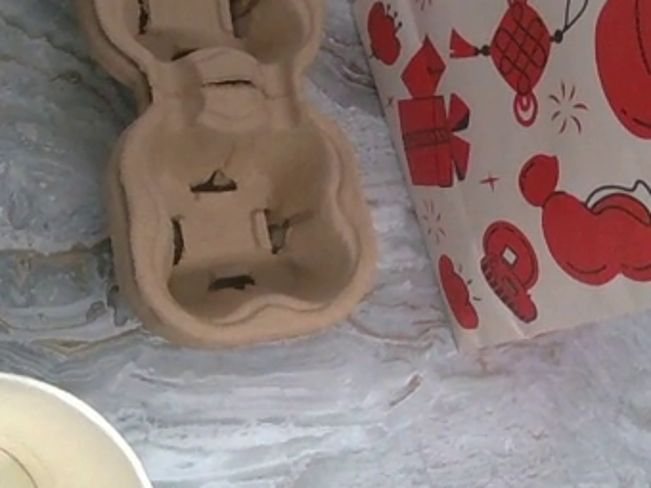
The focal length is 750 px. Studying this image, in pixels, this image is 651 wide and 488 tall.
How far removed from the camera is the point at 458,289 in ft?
1.275

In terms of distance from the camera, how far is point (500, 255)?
1.147 feet

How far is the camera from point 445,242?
387 mm

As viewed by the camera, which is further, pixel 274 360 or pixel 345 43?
pixel 345 43

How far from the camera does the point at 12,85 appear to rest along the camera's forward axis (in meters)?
0.339

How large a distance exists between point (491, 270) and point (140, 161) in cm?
17.0

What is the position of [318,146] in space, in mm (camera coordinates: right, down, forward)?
(-3, -44, 334)

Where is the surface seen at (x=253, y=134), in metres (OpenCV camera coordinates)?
(-0.031, -0.048, 0.327)

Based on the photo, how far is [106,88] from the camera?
35.7 cm

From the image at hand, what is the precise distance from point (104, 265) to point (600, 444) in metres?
0.299

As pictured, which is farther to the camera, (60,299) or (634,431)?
(634,431)

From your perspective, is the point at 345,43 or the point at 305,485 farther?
the point at 345,43

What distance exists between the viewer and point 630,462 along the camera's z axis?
44.7 cm

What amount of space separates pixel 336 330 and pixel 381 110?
13.1 cm

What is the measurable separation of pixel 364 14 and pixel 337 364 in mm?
194

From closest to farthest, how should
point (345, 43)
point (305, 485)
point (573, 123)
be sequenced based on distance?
point (573, 123) → point (305, 485) → point (345, 43)

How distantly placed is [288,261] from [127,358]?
3.24 inches

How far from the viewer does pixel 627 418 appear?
45.4 centimetres

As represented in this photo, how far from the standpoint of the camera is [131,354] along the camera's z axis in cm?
33.4

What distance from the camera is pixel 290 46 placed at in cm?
34.6

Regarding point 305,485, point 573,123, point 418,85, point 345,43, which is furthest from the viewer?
point 345,43

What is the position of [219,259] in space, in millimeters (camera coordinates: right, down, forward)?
(-48, 7, 342)

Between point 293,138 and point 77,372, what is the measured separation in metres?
0.136
